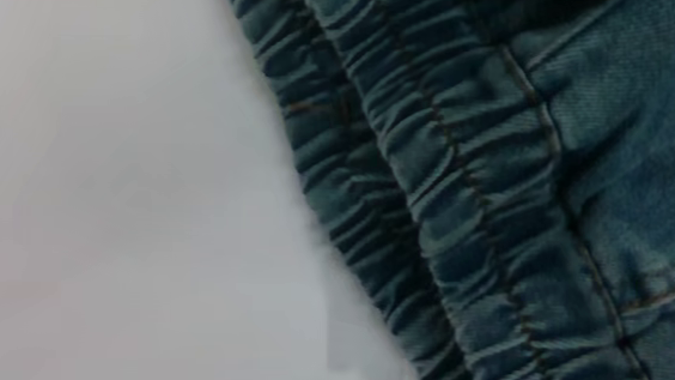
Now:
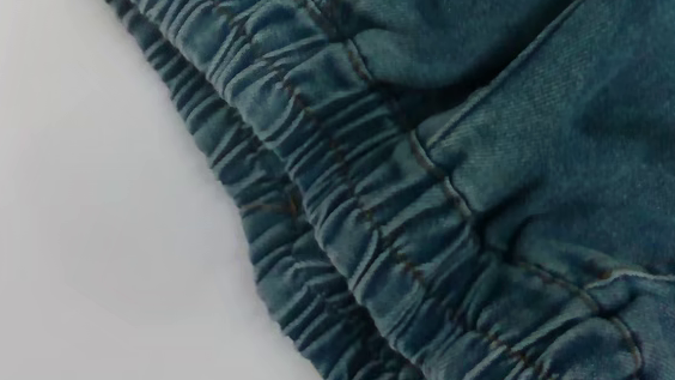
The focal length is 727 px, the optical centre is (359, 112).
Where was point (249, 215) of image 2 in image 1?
[294, 116]
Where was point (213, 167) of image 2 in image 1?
[258, 56]
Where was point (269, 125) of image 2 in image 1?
[335, 10]
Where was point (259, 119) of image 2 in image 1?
[323, 2]
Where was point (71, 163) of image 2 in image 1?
[97, 34]
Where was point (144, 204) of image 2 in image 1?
[175, 89]
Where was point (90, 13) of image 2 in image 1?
out of view
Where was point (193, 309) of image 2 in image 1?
[218, 210]
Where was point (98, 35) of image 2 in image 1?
out of view
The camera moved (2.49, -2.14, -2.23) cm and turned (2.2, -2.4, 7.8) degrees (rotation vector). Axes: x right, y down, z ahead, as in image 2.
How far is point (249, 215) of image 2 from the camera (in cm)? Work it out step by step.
In image 1: (294, 116)
Lens distortion: small
Without the rotation = (294, 116) rotated by (-2.2, 2.4, -7.8) degrees = (327, 151)
Disparity in x = 327 − 249 = 78 px
Pixels from centre = 327 − 359 = -32 px
Depth = (focal length × move right − pixels from centre × move ahead) / disparity = (727 × 2.49 − (-32) × (-2.23)) / 78 = (1810.23 − 71.36) / 78 = 1738.87 / 78 = 22.3 cm
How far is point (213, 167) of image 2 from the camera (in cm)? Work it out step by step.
In image 1: (258, 56)
Lens distortion: small
Without the rotation = (258, 56) rotated by (-2.2, 2.4, -7.8) degrees = (284, 96)
Disparity in x = 284 − 213 = 71 px
Pixels from centre = 284 − 359 = -75 px
Depth = (focal length × move right − pixels from centre × move ahead) / disparity = (727 × 2.49 − (-75) × (-2.23)) / 71 = (1810.23 − 167.25) / 71 = 1642.98 / 71 = 23.1 cm
